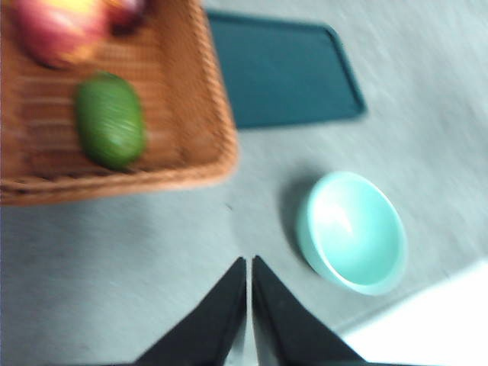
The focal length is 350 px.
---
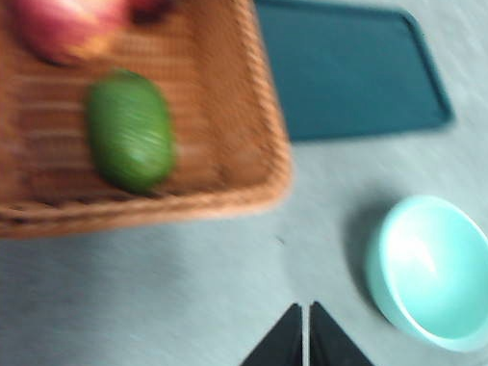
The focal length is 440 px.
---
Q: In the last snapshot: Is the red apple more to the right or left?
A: left
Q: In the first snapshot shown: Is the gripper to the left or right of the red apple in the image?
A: right
